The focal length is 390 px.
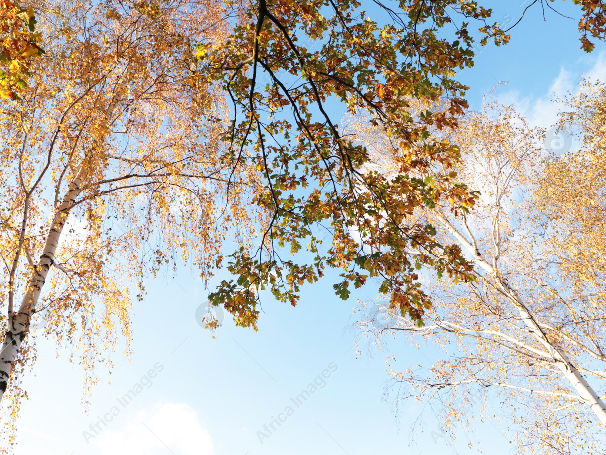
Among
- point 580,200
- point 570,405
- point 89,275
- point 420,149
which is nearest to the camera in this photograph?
point 420,149

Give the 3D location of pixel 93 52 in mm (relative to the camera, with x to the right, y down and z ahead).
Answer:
(-3228, -2686, 5901)

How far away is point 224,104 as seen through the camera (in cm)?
946

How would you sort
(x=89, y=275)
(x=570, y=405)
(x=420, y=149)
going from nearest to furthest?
(x=420, y=149) < (x=89, y=275) < (x=570, y=405)

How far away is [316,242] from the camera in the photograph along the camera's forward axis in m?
3.42

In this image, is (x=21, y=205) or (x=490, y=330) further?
(x=490, y=330)

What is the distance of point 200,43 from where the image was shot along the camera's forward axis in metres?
3.46

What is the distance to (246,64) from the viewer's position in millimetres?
3353

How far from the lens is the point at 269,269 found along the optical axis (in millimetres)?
3155

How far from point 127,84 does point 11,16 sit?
4.10 meters

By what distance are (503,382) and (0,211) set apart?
9085 millimetres

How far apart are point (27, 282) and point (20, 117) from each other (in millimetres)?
2439

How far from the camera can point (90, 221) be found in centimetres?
620

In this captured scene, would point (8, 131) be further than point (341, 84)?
Yes

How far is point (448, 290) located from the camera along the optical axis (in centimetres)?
861

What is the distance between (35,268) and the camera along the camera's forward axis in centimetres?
554

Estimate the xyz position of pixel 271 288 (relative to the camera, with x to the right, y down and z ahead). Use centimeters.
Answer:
(-26, 50, 314)

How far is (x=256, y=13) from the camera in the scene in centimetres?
314

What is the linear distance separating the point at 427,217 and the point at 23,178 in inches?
321

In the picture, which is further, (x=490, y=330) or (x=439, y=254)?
(x=490, y=330)

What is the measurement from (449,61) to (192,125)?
536 centimetres

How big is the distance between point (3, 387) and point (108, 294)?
208cm

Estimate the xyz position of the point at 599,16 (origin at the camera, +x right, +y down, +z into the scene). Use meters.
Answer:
(2.19, -1.56, 2.89)
